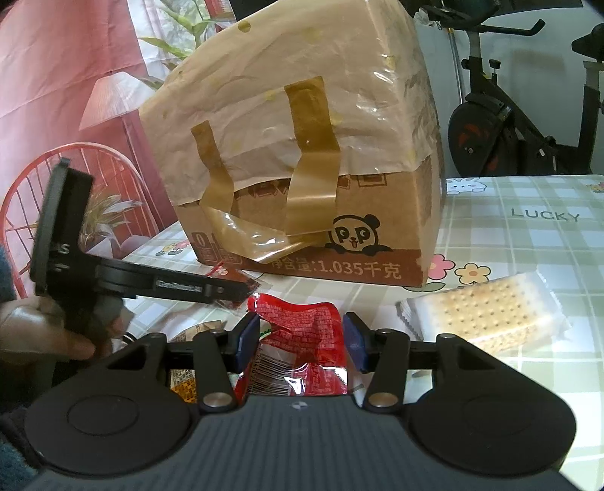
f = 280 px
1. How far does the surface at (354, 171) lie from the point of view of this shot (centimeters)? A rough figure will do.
18 centimeters
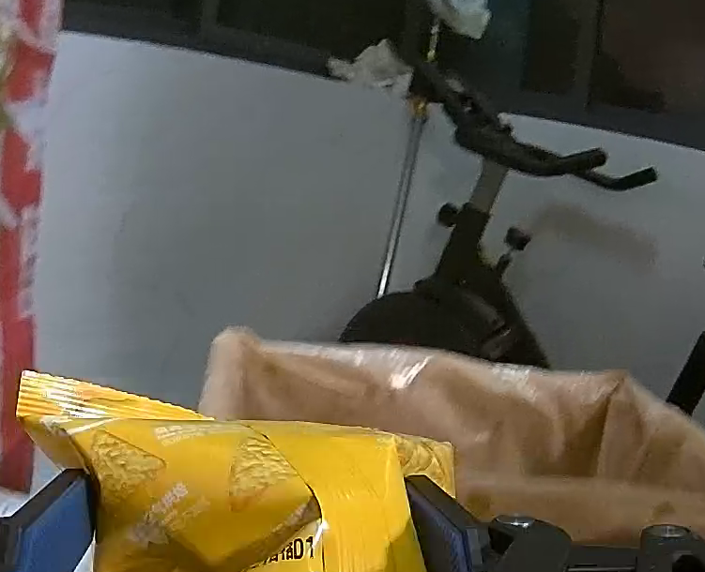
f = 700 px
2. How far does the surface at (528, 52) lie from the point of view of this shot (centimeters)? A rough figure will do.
187 centimeters
